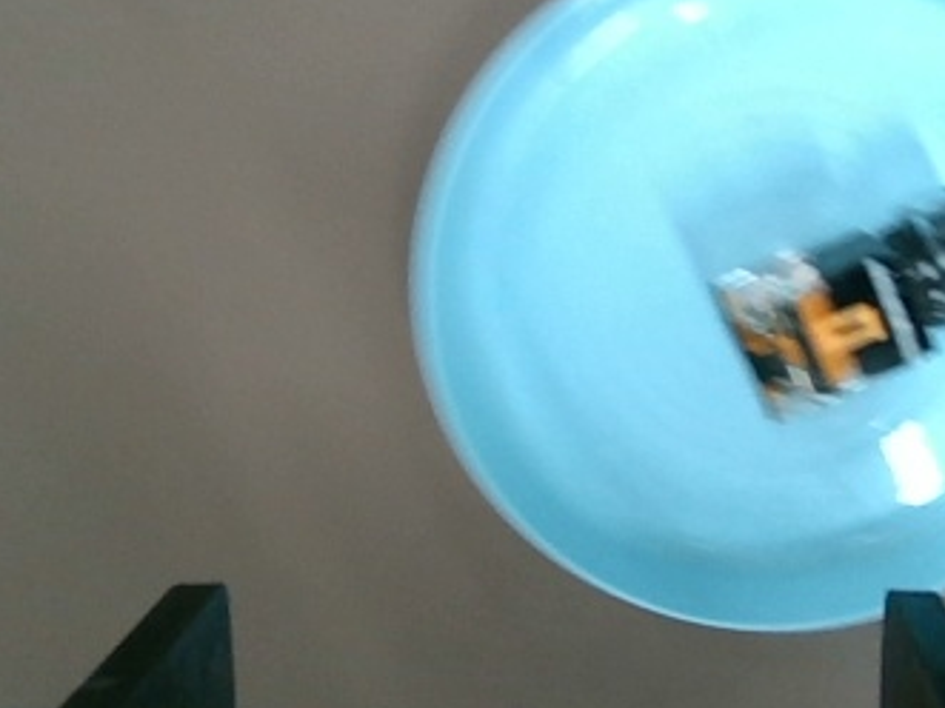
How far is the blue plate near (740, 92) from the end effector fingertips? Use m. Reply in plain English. About 0.161 m.
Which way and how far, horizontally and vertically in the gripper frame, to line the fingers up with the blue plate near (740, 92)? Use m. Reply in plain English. Move the gripper 0.040 m to the right and 0.087 m up.
